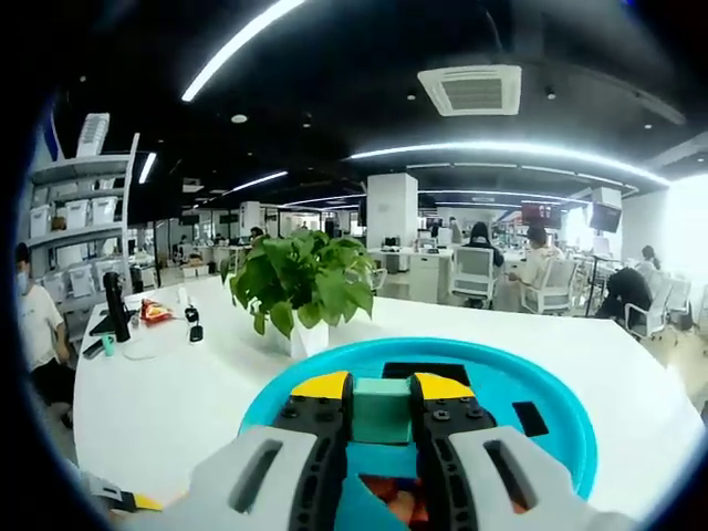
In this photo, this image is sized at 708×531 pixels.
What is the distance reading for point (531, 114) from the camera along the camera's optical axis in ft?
6.265

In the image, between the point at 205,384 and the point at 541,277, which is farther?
the point at 541,277

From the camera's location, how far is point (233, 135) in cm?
269.6

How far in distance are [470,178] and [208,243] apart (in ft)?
23.164

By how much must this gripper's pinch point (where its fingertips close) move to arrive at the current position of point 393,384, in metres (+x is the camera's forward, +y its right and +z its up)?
(-0.019, -0.001, -0.003)

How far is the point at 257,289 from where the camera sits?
0.410 meters

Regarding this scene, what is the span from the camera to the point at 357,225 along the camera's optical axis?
17.650ft

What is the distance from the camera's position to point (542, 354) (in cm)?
45.5

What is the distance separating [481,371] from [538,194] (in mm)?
6170

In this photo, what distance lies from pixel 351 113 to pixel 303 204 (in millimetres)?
3268

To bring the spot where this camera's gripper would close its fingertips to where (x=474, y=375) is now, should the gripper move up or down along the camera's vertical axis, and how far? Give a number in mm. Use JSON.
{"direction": "down", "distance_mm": 23}

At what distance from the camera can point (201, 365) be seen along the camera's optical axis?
1.335 feet

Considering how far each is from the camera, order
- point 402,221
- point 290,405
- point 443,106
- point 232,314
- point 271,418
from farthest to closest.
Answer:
point 402,221 > point 443,106 > point 232,314 > point 271,418 > point 290,405

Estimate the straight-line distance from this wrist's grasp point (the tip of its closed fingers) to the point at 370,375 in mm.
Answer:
39

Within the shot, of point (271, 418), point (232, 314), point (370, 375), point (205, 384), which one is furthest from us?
point (232, 314)

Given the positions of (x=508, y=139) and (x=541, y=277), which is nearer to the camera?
(x=541, y=277)

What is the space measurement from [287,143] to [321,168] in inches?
44.48

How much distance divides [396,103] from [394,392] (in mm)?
3052

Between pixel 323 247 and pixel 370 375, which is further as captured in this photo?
pixel 323 247

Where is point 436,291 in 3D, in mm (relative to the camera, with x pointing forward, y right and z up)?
(3202, 886, -289)

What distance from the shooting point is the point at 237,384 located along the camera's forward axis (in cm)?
37.3

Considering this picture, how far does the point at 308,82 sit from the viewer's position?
182.6 cm

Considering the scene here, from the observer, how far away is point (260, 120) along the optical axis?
245.5 centimetres

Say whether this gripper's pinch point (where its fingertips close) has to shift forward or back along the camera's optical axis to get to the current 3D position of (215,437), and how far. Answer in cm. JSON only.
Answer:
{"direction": "forward", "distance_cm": 9.8}

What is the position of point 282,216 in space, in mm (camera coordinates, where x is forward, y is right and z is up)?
(5525, -2333, 1405)

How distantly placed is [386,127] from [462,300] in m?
2.689

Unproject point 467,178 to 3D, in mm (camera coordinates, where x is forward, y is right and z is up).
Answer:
(5084, 2304, 2276)
